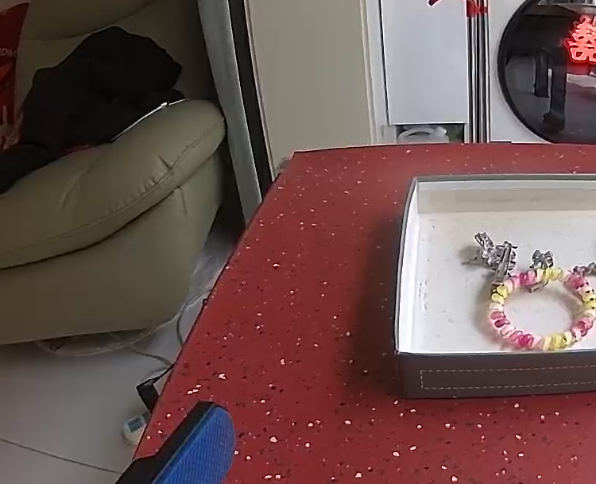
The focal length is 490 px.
In this image, which is closer: the point at <502, 313> or the point at <168, 95>?
Answer:
The point at <502, 313>.
What's the camera's distance to the point at <530, 314>, in inches?
Answer:
Roughly 11.3 inches.
distance camera the point at <303, 81>
Give it in inches.
Answer:
Roughly 41.9 inches.
Which is farther out, the point at <63, 114> or the point at <409, 198>?
Answer:
The point at <63, 114>.
Distance, the point at <502, 313> to the point at <409, 198>, in inches?
Answer:
Roughly 5.3 inches.
Can you tell how far the point at <378, 281> is from the camera, in inches?
Answer:
Roughly 14.2 inches.
What's the distance between the point at <168, 95> and the point at <303, 81>, in inches?
Answer:
Roughly 15.7 inches.
